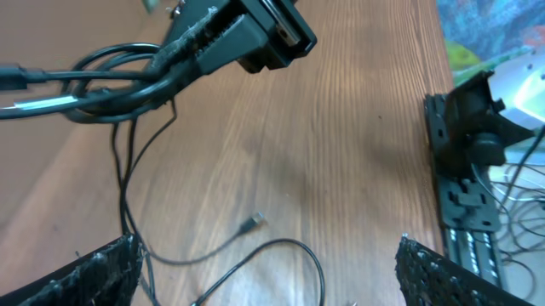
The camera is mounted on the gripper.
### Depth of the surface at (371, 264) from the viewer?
Around 38.1 cm.

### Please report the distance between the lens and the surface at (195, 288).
Around 40.1 cm.

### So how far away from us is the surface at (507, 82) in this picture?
Around 27.3 cm.

